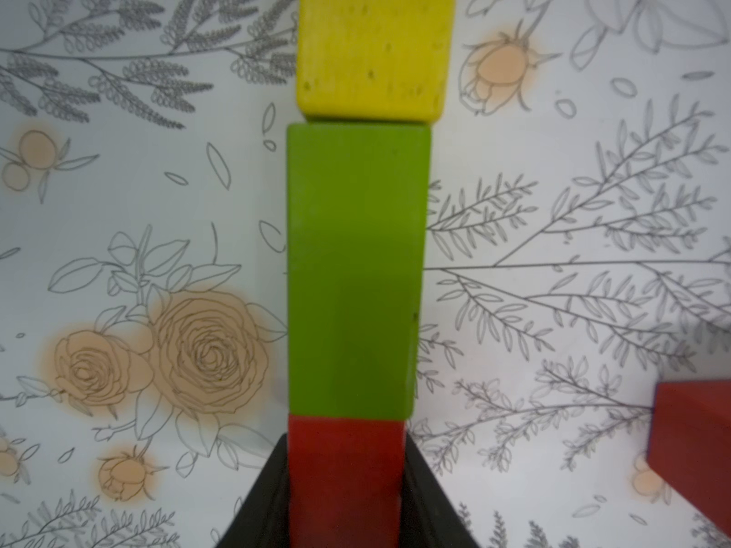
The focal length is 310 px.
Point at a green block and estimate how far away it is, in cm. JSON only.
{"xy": [357, 168], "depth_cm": 6.2}
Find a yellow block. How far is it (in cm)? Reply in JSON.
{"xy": [373, 46], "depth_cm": 5.8}
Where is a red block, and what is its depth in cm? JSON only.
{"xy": [346, 455], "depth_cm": 7.5}
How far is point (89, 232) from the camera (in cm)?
9.7
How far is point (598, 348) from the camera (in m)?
0.097
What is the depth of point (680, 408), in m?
0.091
